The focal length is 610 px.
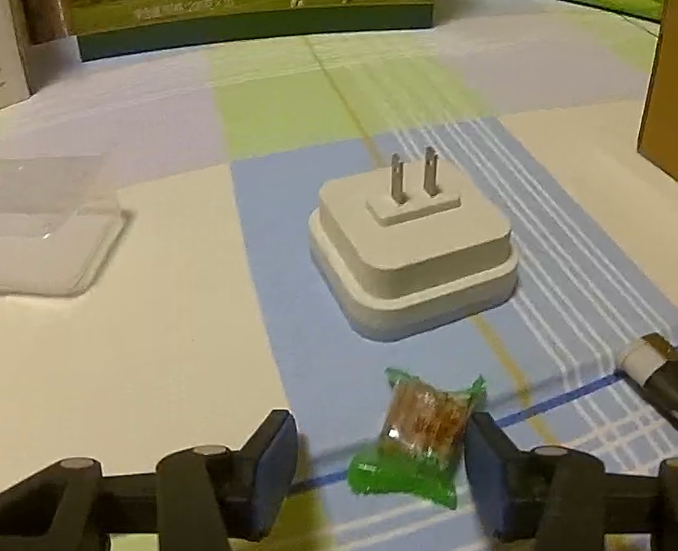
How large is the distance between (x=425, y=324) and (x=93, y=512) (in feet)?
0.43

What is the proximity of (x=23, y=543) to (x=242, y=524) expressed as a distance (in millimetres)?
46

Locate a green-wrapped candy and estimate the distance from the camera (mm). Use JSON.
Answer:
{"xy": [420, 439], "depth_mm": 153}

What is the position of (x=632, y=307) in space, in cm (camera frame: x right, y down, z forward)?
(10.5, 1.1, 20.2)

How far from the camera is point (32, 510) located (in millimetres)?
82

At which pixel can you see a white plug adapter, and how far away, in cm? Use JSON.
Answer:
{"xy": [412, 247], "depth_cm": 18.8}

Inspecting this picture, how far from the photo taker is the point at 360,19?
1.347 ft

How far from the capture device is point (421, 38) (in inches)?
15.98

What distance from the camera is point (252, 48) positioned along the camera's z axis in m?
0.40

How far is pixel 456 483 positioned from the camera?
15.2 centimetres

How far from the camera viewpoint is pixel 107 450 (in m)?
0.17

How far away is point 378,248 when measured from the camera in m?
0.19

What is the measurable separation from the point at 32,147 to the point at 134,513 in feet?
0.91

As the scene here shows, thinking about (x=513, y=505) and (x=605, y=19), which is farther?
(x=605, y=19)

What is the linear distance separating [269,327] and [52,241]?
4.24 inches

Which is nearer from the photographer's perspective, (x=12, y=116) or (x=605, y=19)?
(x=12, y=116)

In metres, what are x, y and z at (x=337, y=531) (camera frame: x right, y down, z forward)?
(-0.001, 0.065, 0.147)

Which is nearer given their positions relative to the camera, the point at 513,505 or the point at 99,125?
the point at 513,505

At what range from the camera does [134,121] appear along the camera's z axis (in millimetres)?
321

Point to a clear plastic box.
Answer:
(21, 227)
